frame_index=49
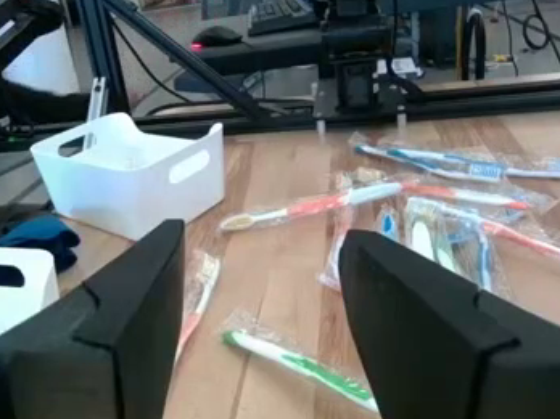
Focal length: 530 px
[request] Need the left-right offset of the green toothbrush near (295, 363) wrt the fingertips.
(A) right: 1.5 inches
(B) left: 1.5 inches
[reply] (A)
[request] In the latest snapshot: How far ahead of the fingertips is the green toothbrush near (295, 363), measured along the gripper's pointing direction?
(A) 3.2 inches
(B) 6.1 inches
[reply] (B)
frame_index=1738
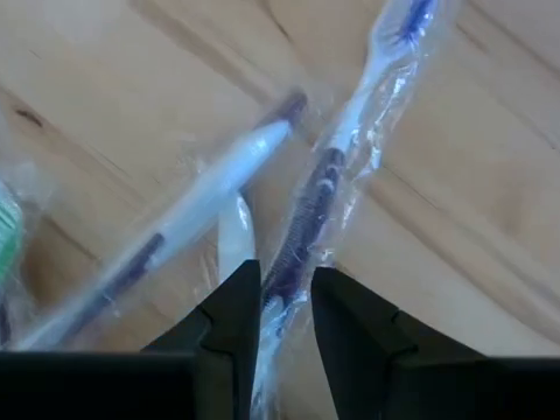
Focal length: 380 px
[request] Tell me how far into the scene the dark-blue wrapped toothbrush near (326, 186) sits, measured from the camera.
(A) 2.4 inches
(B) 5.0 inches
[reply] (B)
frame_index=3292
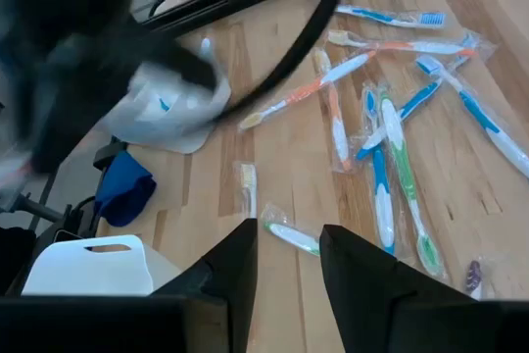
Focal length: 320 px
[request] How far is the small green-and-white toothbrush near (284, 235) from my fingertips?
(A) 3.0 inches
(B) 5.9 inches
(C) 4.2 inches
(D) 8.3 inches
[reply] (D)
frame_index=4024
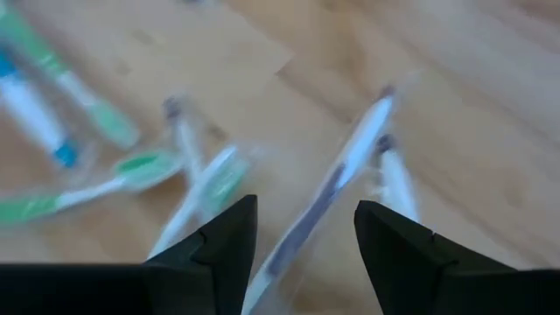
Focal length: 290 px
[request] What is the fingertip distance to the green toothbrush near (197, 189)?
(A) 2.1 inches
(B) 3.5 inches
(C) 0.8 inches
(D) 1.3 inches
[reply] (A)
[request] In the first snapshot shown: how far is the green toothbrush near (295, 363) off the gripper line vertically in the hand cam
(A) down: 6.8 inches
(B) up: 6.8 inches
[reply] (A)
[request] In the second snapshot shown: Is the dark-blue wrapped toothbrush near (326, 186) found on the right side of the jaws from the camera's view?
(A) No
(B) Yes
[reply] (B)
